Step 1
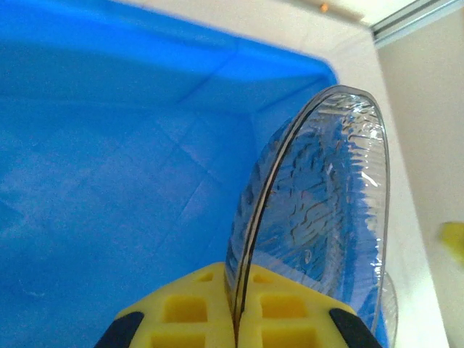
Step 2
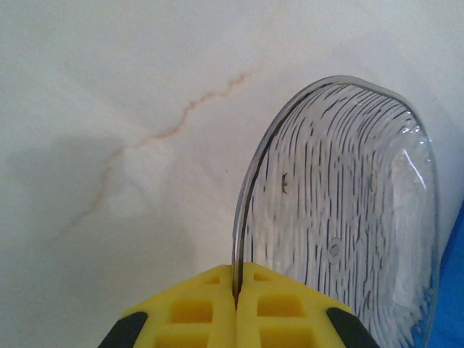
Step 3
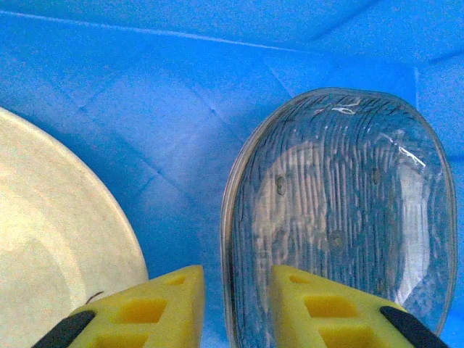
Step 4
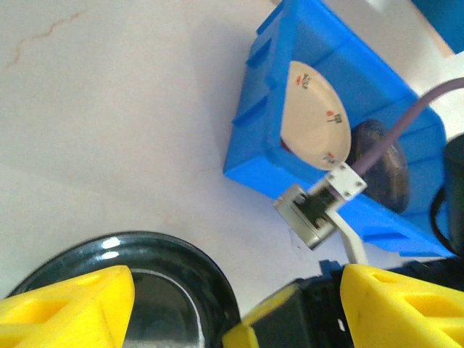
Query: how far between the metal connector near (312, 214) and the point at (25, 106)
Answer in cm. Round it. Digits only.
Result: 23
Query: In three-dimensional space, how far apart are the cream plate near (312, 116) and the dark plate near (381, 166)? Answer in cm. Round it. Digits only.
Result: 17
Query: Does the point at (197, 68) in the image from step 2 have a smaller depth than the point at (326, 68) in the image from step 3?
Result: yes
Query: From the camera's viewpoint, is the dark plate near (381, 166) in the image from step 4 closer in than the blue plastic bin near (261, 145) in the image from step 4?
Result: no
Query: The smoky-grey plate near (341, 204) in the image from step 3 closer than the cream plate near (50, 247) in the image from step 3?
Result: no
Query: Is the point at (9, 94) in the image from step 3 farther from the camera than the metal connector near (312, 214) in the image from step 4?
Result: no
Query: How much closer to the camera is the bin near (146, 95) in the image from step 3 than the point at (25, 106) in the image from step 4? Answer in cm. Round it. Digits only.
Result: 11
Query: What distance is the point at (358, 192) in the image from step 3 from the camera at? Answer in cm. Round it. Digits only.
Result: 15
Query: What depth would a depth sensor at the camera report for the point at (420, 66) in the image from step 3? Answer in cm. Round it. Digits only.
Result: 17
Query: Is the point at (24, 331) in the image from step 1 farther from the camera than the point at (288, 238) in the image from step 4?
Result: no
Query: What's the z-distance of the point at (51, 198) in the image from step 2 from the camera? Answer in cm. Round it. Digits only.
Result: 9
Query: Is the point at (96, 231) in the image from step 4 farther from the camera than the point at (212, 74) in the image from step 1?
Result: yes
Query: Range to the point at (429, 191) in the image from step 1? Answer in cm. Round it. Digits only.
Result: 57
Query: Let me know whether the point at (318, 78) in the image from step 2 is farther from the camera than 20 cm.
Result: no
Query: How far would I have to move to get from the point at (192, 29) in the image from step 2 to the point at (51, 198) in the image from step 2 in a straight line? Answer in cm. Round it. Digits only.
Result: 8
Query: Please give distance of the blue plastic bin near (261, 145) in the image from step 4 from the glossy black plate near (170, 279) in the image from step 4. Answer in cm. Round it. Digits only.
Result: 13
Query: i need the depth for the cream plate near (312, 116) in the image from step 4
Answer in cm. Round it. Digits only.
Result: 39
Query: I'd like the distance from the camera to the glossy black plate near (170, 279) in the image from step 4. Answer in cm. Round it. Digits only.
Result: 20
